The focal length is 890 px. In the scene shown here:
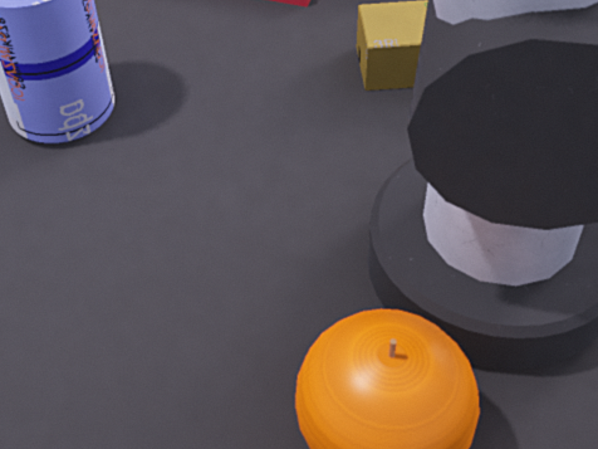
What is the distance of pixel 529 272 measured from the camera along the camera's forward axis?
0.425 meters

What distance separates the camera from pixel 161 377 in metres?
0.438

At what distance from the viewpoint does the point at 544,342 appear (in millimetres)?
421

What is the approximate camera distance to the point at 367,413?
0.355 m

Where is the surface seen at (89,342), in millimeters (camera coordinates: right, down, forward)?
(-106, 60, 451)

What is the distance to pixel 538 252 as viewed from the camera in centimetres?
41.4

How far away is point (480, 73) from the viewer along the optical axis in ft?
1.045

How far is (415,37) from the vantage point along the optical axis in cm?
55.0

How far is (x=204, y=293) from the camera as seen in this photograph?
47.1 centimetres

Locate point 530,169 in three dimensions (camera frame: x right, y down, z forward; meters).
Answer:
(0.089, -0.021, 0.349)

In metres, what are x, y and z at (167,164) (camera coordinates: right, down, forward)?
(-0.079, -0.036, 0.532)

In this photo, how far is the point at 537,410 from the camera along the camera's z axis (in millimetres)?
428
